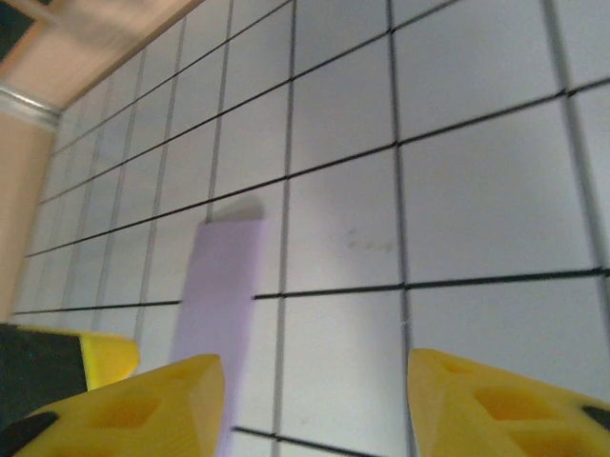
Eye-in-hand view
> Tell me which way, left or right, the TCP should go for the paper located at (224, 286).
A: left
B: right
A: left
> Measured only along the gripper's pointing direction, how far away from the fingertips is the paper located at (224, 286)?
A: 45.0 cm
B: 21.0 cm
B: 21.0 cm
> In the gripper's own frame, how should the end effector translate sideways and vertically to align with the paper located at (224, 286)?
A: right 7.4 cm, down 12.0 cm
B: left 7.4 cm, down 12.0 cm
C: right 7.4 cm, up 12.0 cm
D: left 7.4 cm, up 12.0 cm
B: left 7.4 cm, down 12.0 cm
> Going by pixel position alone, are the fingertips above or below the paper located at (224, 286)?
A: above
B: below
B: below
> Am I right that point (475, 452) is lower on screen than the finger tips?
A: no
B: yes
B: yes
